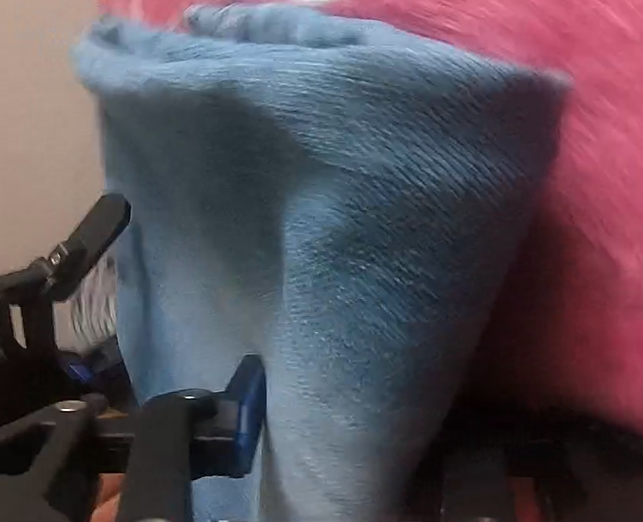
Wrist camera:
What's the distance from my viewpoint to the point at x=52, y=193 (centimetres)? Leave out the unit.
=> 160.1
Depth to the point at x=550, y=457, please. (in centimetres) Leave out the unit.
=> 7.4
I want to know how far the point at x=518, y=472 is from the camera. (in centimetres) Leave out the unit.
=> 7.7
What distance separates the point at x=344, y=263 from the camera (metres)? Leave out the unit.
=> 0.075
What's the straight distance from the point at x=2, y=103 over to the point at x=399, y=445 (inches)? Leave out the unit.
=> 66.5
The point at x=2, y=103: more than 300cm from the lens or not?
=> no
